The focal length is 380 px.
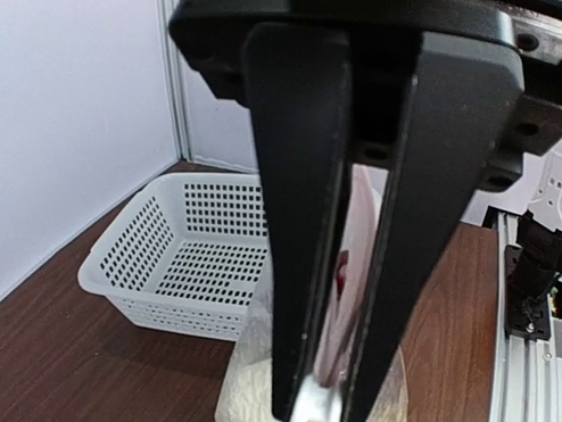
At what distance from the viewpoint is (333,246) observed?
0.230ft

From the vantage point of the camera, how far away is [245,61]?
0.066m

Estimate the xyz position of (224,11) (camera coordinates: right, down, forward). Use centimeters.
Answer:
(-1.1, -3.8, 6.6)

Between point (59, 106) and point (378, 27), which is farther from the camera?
point (59, 106)

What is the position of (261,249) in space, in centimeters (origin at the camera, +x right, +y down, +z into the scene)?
(-3.1, 5.9, 58.5)

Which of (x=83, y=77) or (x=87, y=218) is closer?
(x=83, y=77)

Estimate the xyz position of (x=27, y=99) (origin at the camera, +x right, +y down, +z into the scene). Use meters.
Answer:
(-0.416, -0.192, 0.523)

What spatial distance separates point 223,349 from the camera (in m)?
0.435

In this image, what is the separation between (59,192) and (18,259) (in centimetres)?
14.3

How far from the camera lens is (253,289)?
511 millimetres

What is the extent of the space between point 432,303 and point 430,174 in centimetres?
48.1

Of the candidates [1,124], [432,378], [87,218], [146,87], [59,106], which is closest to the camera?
[432,378]

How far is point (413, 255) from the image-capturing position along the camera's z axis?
62 millimetres

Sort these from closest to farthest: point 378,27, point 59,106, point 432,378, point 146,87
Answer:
point 378,27 < point 432,378 < point 59,106 < point 146,87

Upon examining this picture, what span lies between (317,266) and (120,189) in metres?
0.782

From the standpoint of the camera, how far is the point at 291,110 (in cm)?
6.4

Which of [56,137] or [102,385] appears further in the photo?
[56,137]

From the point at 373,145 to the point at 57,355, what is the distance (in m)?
0.494

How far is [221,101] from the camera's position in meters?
0.824

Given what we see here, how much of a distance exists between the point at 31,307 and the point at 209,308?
35.1cm

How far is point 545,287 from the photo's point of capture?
0.436 meters

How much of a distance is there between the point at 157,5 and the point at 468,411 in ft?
2.974

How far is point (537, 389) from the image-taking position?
13.65 inches
